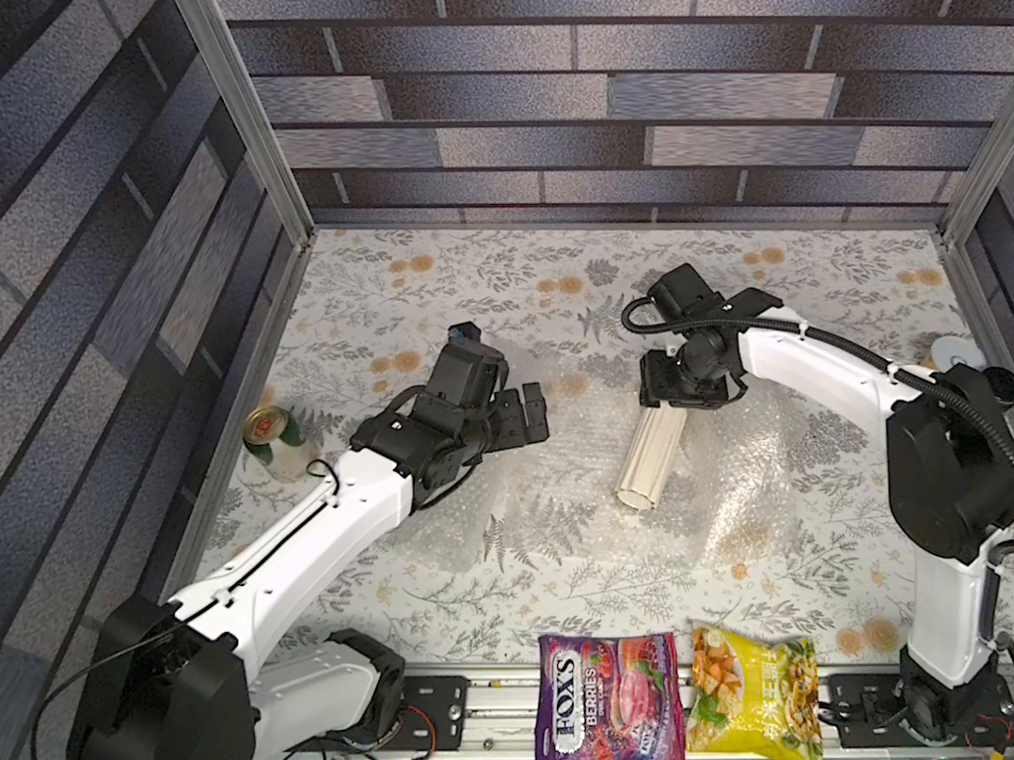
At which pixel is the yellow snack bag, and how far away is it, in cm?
(745, 692), 73.2 cm
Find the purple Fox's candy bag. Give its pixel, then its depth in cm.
(604, 703), 73.7 cm
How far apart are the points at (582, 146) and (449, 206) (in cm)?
27.8
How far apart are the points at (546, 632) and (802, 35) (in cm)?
88.2
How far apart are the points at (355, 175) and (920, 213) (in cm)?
102.7
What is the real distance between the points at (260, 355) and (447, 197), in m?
0.411
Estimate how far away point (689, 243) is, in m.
1.216
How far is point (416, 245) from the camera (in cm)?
121.5
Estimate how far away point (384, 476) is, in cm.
55.2
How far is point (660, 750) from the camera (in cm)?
71.5
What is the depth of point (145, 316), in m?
0.843
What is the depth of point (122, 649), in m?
0.411
